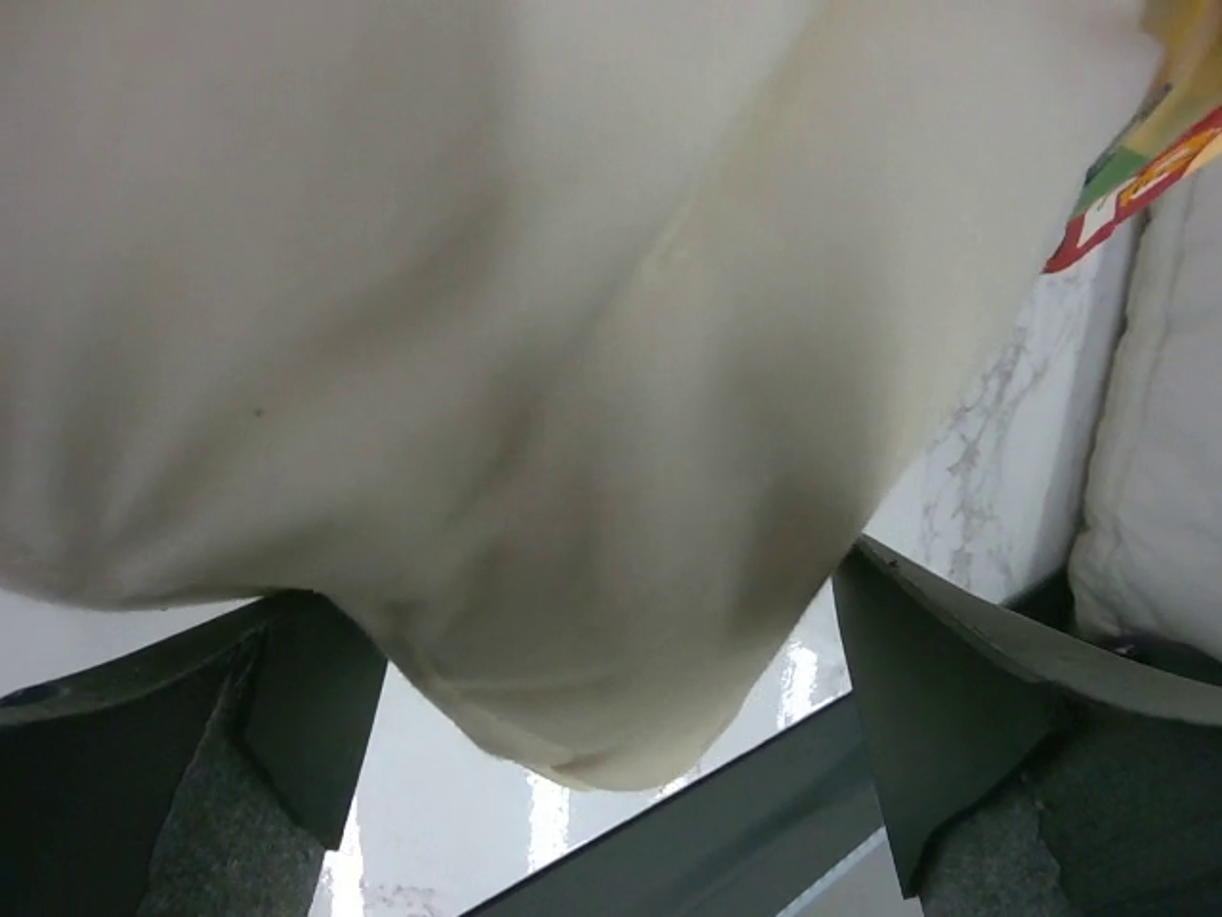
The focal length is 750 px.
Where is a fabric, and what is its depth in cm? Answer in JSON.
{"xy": [1142, 572], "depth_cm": 49.9}
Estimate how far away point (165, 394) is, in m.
0.12
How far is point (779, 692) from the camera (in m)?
0.35
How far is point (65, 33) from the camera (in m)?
0.10
